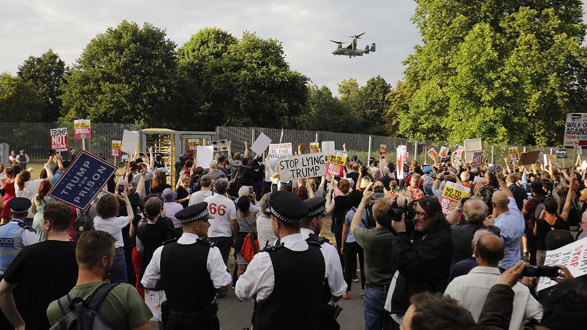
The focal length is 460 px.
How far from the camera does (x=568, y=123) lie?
1289 centimetres

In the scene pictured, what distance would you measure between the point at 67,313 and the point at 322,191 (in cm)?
661

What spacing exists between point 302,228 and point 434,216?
1.24m

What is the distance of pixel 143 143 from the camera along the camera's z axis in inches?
942

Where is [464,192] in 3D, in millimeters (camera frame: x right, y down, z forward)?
(2895, 463, 7727)

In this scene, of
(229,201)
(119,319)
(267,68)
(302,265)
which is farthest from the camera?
(267,68)

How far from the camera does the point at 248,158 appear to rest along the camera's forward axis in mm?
12953

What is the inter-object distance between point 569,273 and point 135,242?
19.7 ft

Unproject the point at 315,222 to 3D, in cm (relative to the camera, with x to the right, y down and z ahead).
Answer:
(23, 59, 471)

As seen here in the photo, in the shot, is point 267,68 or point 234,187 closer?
point 234,187

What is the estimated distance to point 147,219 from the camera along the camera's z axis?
20.1 feet

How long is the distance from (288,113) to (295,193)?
3599 centimetres

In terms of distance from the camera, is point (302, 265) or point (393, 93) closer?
point (302, 265)

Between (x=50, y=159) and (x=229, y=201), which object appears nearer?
(x=229, y=201)

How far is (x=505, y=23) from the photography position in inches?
1313

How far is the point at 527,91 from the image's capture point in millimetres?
30812

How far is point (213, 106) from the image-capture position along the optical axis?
151 ft

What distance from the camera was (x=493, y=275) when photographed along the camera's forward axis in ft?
11.1

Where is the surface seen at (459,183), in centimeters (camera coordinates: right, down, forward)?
(309, 35, 848)

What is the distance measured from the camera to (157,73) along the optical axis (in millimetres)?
40656

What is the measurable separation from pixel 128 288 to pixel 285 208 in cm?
130

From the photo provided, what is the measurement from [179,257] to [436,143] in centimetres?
2900

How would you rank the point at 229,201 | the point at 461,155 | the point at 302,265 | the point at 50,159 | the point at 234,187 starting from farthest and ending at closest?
1. the point at 461,155
2. the point at 234,187
3. the point at 50,159
4. the point at 229,201
5. the point at 302,265
